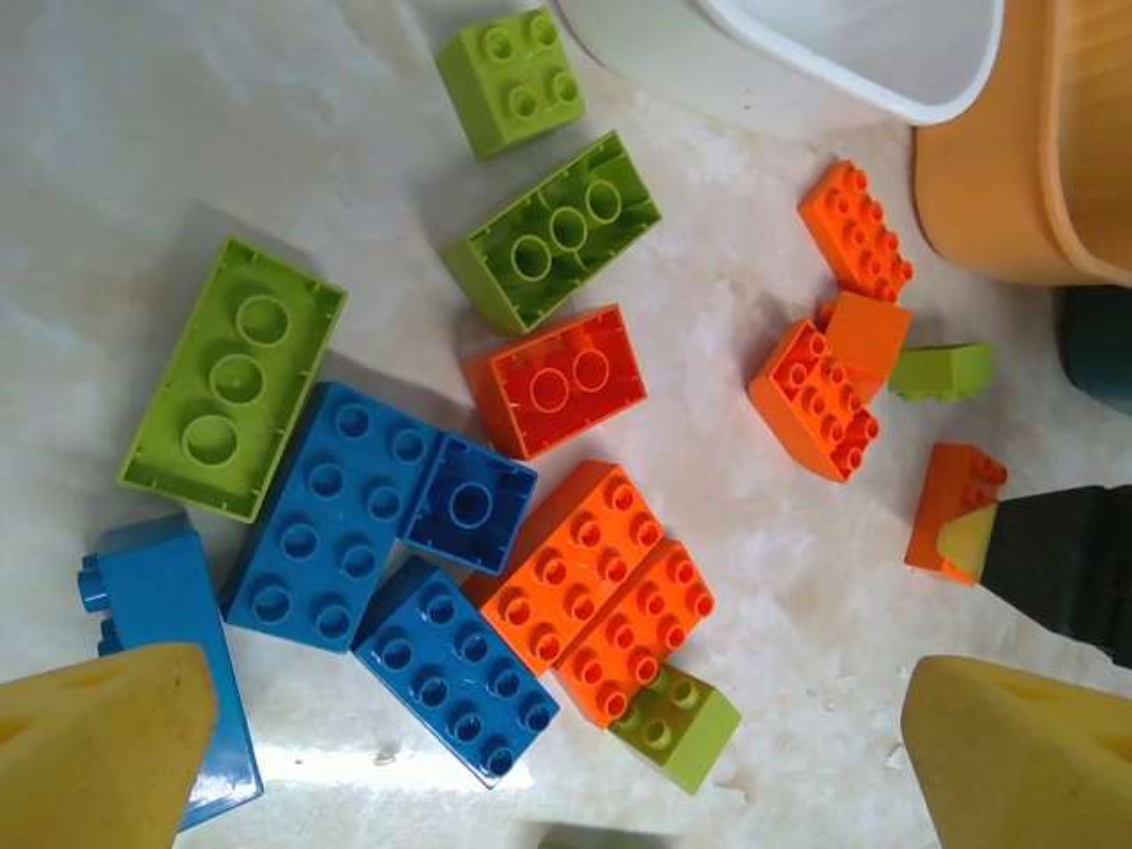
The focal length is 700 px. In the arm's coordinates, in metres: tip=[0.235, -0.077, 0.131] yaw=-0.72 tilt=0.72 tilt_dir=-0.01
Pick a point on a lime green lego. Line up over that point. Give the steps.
Lime green lego: pixel (221, 414)
Spot straight below the gripper: (344, 559)
Offset right in the image: about -0.027 m
Offset up in the image: about 0.036 m
Image right, in the arm's axes = (cos(yaw), sin(yaw)) = (cos(-0.72), sin(-0.72)) = (0.752, -0.659)
Image up, in the arm's axes = (-sin(yaw), cos(yaw)) = (0.659, 0.752)
Move = offset right * image right + offset up * image up = -0.027 * (0.752, -0.659) + 0.036 * (0.659, 0.752) = (0.003, 0.045) m
Goal = tip + move = (0.235, -0.077) + (0.003, 0.045) = (0.238, -0.032) m
Length of the move = sqrt(0.003^2 + 0.045^2) = 0.045 m
Lined up before moving (within 0.02 m)? 0.045 >= 0.02, so no
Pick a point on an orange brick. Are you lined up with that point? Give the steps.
Orange brick: pixel (584, 540)
Spot straight below the gripper: (344, 559)
Offset right in the image: about 0.074 m
Offset up in the image: about -0.001 m
Image right, in the arm's axes = (cos(yaw), sin(yaw)) = (cos(-0.72), sin(-0.72)) = (0.752, -0.659)
Image up, in the arm's axes = (-sin(yaw), cos(yaw)) = (0.659, 0.752)
Move = offset right * image right + offset up * image up = 0.074 * (0.752, -0.659) + (-0.001) * (0.659, 0.752) = (0.055, -0.050) m
Goal = tip + move = (0.235, -0.077) + (0.055, -0.050) = (0.290, -0.127) m
Length of the move = sqrt(0.055^2 + (-0.050)^2) = 0.074 m
Lined up (within 0.02 m)? 0.074 >= 0.02, so no
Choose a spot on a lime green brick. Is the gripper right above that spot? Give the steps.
Lime green brick: pixel (508, 78)
Spot straight below the gripper: (344, 559)
Offset right in the image: about 0.045 m
Offset up in the image: about 0.132 m
Image right, in the arm's axes = (cos(yaw), sin(yaw)) = (cos(-0.72), sin(-0.72)) = (0.752, -0.659)
Image up, in the arm's axes = (-sin(yaw), cos(yaw)) = (0.659, 0.752)
Move = offset right * image right + offset up * image up = 0.045 * (0.752, -0.659) + 0.132 * (0.659, 0.752) = (0.121, 0.070) m
Goal = tip + move = (0.235, -0.077) + (0.121, 0.070) = (0.356, -0.007) m
Length of the move = sqrt(0.121^2 + 0.070^2) = 0.140 m
Lined up (within 0.02 m)? 0.140 >= 0.02, so no
